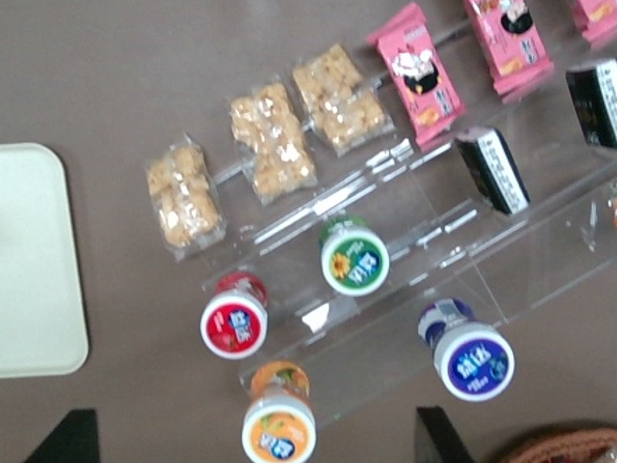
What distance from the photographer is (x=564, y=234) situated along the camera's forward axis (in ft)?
2.017

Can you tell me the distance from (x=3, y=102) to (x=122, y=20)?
0.159 m

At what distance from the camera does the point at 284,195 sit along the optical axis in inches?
23.48

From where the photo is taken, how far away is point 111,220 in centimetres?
59.8

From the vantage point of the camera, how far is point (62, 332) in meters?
0.615

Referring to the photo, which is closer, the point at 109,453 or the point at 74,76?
the point at 74,76

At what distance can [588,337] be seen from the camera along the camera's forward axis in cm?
63.9

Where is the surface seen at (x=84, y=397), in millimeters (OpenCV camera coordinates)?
(-267, 198, 634)

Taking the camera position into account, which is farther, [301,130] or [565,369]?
[565,369]

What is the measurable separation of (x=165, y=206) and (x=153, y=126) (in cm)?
9.6

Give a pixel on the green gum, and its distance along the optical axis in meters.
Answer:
(354, 258), 0.440 meters

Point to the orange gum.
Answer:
(279,431)

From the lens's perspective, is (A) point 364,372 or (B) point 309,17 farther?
(A) point 364,372

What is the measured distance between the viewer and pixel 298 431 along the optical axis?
0.398 m

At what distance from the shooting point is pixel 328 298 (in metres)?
0.620

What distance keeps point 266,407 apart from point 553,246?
1.300ft

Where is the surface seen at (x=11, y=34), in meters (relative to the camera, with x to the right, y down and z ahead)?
(-0.315, -0.210, 0.559)

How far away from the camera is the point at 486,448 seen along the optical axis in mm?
662

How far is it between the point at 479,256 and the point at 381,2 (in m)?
0.298
